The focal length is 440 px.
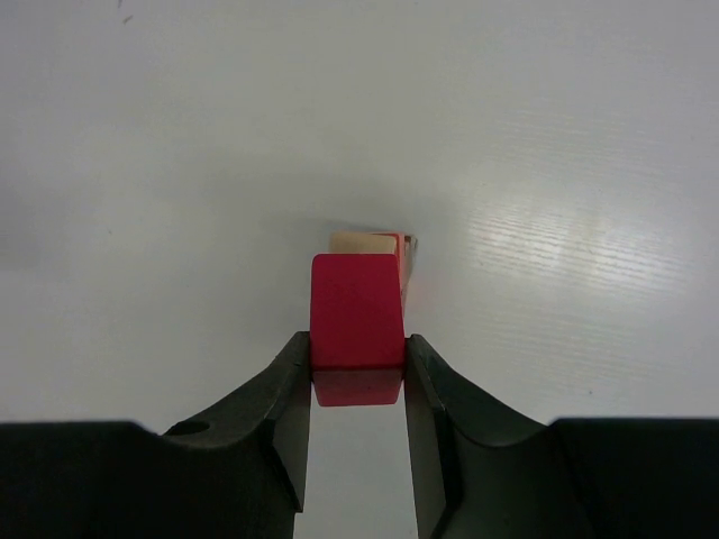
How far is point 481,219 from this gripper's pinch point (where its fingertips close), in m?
0.216

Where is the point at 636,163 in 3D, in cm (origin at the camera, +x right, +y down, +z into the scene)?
(19.2, -8.0, 31.3)

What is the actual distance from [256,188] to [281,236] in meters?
0.045

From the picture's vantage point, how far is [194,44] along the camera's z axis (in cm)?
36.0

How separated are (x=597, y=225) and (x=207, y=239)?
12.17 inches

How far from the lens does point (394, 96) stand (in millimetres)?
337

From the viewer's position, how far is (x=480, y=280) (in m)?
0.340

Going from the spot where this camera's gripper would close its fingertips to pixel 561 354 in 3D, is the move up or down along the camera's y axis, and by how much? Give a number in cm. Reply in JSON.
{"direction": "down", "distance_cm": 3.9}

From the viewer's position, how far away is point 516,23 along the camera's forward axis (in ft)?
1.042

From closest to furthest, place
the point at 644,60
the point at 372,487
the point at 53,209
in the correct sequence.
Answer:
1. the point at 644,60
2. the point at 372,487
3. the point at 53,209

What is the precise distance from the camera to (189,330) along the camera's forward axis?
1.268 ft

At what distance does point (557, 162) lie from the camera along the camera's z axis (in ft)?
1.056

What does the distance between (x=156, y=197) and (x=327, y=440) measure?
0.255 metres

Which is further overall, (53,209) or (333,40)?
(53,209)

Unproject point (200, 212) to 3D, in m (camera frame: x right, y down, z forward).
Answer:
(-0.142, -0.053, 0.374)

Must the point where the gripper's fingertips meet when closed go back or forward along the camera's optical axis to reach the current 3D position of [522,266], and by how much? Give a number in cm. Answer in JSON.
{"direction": "forward", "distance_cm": 18.4}

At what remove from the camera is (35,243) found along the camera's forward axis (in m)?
0.405

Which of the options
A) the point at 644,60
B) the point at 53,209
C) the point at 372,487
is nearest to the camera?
the point at 644,60

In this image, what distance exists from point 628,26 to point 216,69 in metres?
0.311

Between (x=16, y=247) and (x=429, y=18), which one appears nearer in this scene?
(x=429, y=18)

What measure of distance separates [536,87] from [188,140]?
279mm

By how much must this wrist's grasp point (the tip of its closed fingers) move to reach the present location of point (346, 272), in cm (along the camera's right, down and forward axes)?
(-0.4, -2.2, 0.2)

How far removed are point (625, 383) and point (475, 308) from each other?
4.88 inches

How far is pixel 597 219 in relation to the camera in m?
0.321

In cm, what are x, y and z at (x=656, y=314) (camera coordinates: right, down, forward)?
(21.2, 2.9, 32.0)

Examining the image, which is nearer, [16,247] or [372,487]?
[372,487]

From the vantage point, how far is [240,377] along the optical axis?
382mm
